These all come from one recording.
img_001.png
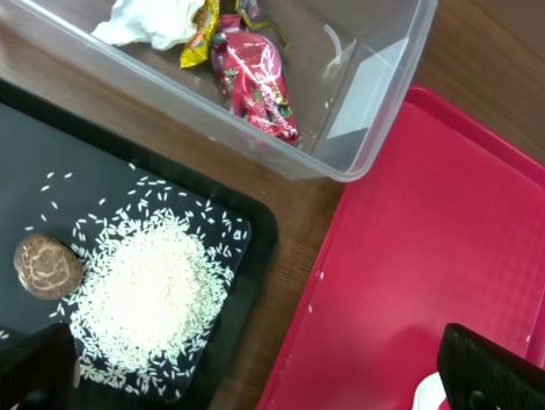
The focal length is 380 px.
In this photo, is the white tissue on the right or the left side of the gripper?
left

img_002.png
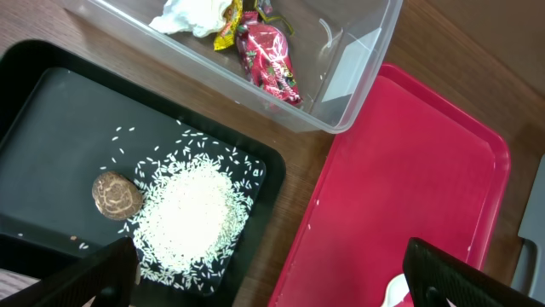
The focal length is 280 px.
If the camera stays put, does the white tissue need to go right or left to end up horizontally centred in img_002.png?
right

